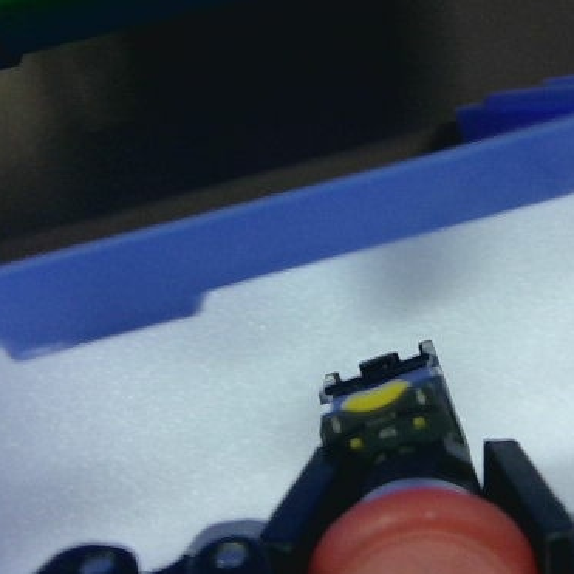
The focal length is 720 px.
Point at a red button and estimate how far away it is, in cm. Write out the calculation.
Position in the image: (416, 540)
Opposite edges: (321, 540), (526, 540)
Span in pixels = 526 − 321 = 205 px
Actual span ≈ 3.2 cm
Distance = focal length × actual span ÷ span in pixels = 720 × 3.2 ÷ 205 = 11.2 cm
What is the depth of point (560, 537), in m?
0.108
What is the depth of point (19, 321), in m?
0.108
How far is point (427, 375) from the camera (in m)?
0.165
